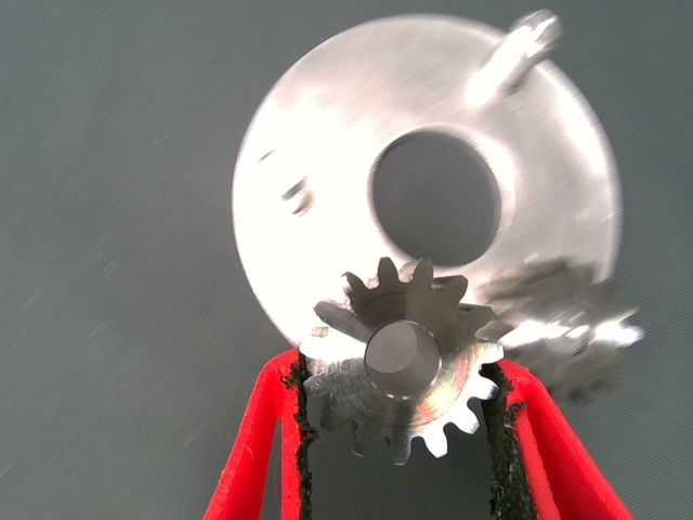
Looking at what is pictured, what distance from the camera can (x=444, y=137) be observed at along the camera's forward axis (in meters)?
0.153

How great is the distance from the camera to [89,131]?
5.45 inches

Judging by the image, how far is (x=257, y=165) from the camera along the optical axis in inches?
5.52

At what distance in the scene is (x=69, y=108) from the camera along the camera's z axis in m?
0.138

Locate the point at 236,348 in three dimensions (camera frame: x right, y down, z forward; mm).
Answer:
(-38, 27, 138)

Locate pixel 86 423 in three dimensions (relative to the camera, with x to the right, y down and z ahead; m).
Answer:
(-0.083, 0.049, 0.129)

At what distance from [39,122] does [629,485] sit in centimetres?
24.2

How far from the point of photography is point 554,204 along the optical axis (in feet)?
0.494

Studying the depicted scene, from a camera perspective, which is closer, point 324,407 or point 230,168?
point 324,407

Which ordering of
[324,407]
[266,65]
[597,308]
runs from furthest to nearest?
1. [266,65]
2. [597,308]
3. [324,407]

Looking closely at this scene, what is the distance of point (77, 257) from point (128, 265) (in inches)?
0.63

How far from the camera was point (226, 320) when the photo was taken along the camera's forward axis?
0.138 metres

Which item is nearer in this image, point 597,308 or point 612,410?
point 597,308

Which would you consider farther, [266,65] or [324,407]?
[266,65]

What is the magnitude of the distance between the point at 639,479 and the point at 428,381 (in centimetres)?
12.7

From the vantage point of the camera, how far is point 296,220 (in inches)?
5.51

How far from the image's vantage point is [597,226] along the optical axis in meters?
0.154

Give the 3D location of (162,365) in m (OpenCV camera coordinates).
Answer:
(-0.061, 0.032, 0.134)

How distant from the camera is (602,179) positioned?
154 mm

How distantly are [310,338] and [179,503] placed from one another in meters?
0.086

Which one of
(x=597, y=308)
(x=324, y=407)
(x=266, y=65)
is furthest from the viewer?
(x=266, y=65)

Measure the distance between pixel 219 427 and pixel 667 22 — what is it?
0.236 m

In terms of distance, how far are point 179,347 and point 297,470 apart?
82mm
